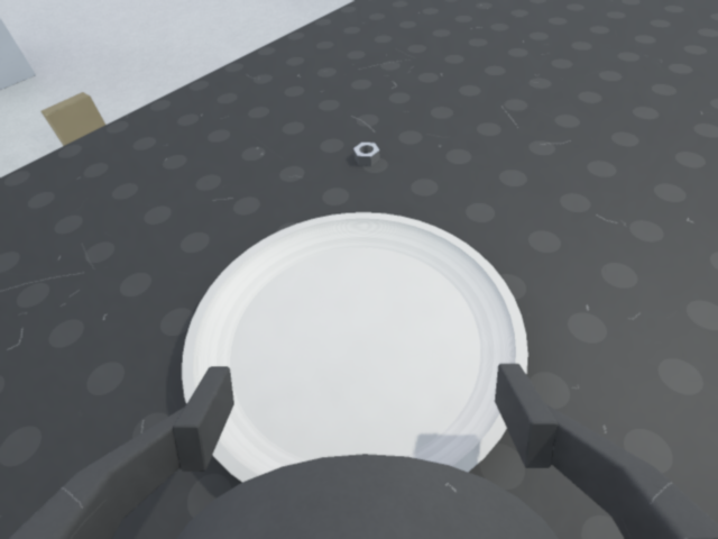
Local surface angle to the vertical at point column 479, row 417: 57 degrees
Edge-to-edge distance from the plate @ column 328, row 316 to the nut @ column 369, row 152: 63 mm
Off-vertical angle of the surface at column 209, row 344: 56 degrees
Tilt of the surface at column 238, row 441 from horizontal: 34 degrees
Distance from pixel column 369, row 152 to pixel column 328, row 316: 145 mm
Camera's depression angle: 49 degrees
